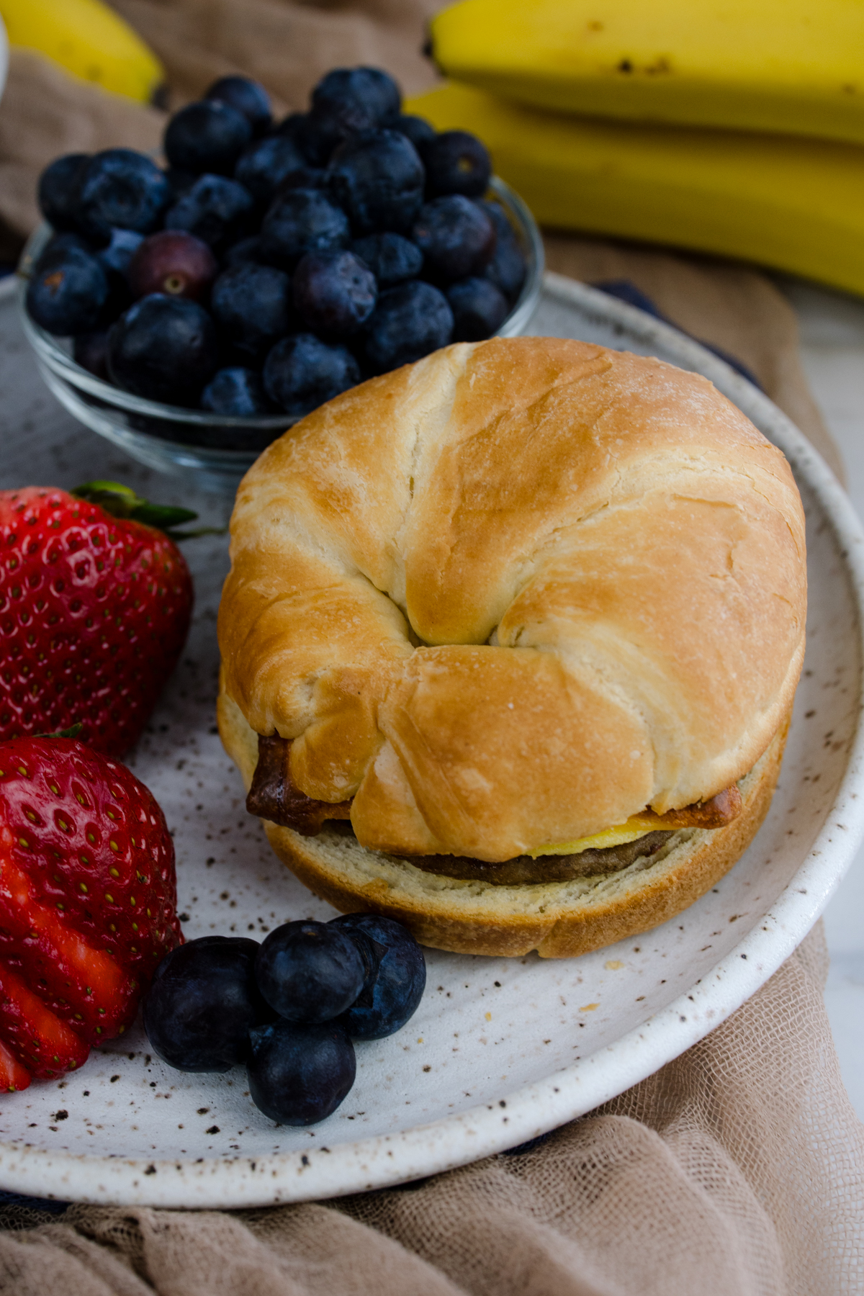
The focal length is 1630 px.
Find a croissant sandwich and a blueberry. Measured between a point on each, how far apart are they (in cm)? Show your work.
Croissant sandwich: pixel (515, 644), depth ≈ 26.9 cm
Blueberry: pixel (205, 1004), depth ≈ 25.3 cm
Difference across the image ≈ 7.4 cm
Depth difference = 26.9 - 25.3 = 1.6 cm
Total distance = sqrt(difference across the image^2 + depth difference^2) = sqrt(7.4^2 + 1.6^2) = 7.6 cm
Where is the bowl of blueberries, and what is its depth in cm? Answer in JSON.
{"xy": [267, 266], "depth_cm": 32.3}
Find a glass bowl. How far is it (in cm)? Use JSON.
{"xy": [205, 429], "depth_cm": 32.6}
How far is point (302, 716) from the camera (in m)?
0.272
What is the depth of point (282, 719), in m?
0.274
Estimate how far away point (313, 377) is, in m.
0.316
